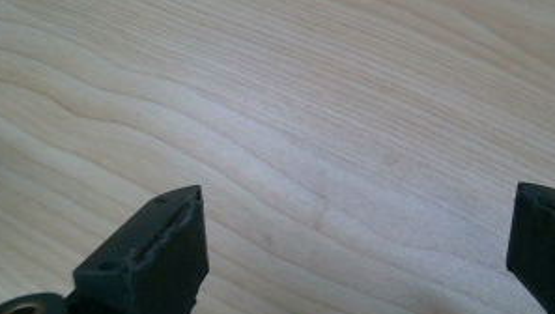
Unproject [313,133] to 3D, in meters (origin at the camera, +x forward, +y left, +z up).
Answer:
(0.155, -0.014, 0.009)

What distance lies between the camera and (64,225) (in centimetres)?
14.7

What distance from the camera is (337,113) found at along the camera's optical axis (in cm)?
15.8

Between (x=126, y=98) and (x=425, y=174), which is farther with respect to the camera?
(x=126, y=98)

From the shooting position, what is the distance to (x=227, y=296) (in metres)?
0.13

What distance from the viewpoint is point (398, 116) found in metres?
0.15

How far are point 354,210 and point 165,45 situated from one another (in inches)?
4.40

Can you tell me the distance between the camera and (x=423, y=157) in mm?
144

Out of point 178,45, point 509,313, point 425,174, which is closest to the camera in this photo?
point 509,313

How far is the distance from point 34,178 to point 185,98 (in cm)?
6.2

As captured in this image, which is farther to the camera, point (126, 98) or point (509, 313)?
point (126, 98)

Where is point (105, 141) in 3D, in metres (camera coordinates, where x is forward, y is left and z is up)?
(0.164, 0.065, 0.006)

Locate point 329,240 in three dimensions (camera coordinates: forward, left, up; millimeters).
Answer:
(133, -18, -28)

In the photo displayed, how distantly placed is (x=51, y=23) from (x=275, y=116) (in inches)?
4.69

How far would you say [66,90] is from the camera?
17.9 cm

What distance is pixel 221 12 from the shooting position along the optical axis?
0.19m

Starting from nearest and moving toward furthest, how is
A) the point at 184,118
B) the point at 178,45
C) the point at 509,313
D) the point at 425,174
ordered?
the point at 509,313 → the point at 425,174 → the point at 184,118 → the point at 178,45

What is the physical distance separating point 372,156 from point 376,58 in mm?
48

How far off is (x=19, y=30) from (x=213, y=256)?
0.15m

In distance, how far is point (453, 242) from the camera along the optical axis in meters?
0.13

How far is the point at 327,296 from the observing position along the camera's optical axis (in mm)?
124

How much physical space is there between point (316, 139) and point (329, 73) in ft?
0.11

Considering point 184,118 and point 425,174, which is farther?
point 184,118
